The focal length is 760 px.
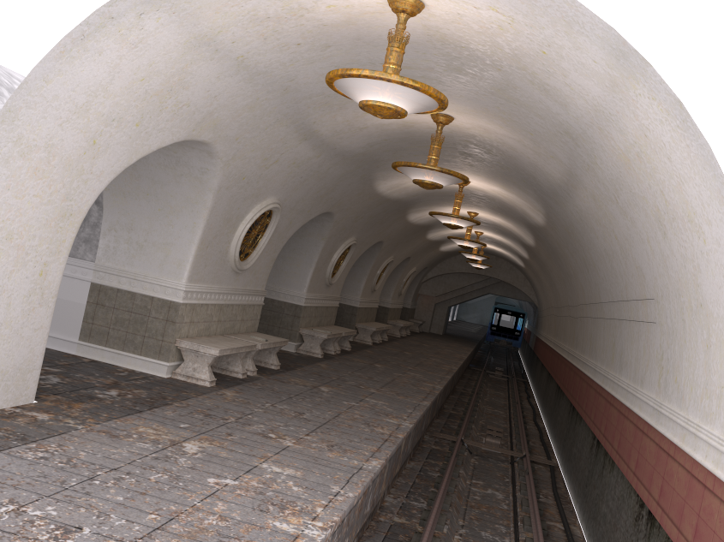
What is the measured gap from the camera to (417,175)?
949cm

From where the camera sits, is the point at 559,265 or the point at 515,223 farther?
the point at 515,223

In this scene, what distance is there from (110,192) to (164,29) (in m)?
4.26

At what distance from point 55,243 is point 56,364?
279 centimetres

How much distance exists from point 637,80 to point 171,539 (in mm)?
4125

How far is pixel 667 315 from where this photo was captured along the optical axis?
7.01 meters

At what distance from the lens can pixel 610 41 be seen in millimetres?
4872

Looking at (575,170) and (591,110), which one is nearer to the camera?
(591,110)

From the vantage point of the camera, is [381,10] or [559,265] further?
[559,265]

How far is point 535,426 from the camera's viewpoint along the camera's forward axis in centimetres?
1962

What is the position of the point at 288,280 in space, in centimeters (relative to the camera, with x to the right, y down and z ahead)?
(-152, 20, 1570)

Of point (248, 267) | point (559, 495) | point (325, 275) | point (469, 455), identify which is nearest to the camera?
point (248, 267)

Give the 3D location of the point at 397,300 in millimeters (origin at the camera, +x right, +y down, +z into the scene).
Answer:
(1337, 1143, 28900)

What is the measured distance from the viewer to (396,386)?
44.8ft

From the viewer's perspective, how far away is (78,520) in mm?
4501

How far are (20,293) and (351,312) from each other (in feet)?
50.2

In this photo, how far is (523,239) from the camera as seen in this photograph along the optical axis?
19.9 m

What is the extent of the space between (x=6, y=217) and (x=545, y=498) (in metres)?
9.16

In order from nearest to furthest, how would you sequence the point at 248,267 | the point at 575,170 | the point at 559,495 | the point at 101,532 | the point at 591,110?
the point at 101,532
the point at 591,110
the point at 575,170
the point at 248,267
the point at 559,495

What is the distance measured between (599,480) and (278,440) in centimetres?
492

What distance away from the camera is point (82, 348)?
32.6 feet

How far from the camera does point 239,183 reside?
384 inches

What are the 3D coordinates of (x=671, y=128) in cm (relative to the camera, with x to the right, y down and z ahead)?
(204, -94, 500)
